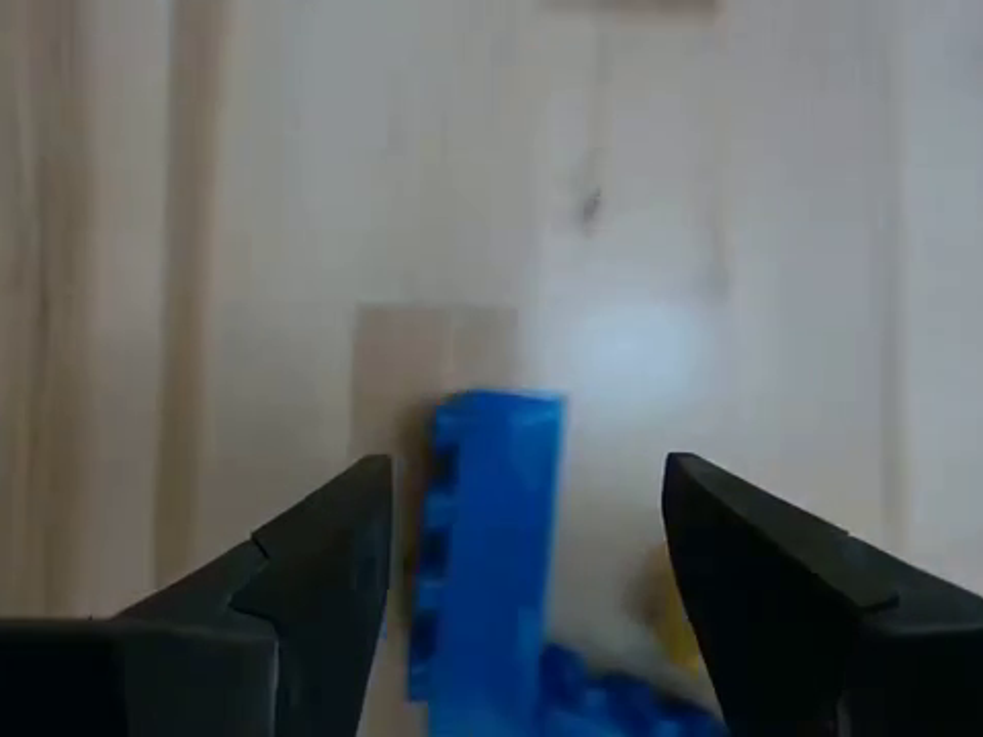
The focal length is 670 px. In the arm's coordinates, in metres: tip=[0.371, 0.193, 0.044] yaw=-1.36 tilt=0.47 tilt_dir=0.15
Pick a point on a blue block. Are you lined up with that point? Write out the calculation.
Blue block: at (490, 498)
Spot straight below the gripper: (520, 479)
Offset right in the image ≈ -0.006 m
Offset up in the image ≈ -0.004 m
Image right, in the arm's axes = (cos(yaw), sin(yaw)) = (cos(-1.36), sin(-1.36)) = (0.209, -0.978)
Image up, in the arm's axes = (-sin(yaw), cos(yaw)) = (0.978, 0.209)
Move = offset right × image right + offset up × image up = -0.006 × (0.209, -0.978) + (-0.004) × (0.978, 0.209) = (-0.005, 0.005) m
Target = tip + move = (0.371, 0.193) + (-0.005, 0.005) = (0.366, 0.198) m
Distance to move = √((-0.005)² + 0.005²) = 0.007 m
Lined up (within 0.02 m)? 0.007 < 0.02, so yes
